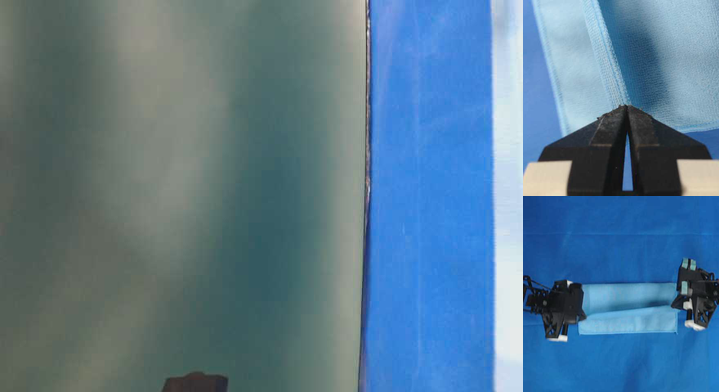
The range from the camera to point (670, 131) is 100 millimeters.
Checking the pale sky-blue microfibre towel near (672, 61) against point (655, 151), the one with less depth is point (655, 151).
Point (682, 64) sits 195 millimeters from the camera.
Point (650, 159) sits 77 millimeters from the camera.
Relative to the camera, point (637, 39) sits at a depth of 197 millimeters.
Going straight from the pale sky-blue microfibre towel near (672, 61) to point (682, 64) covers 7 millimeters.
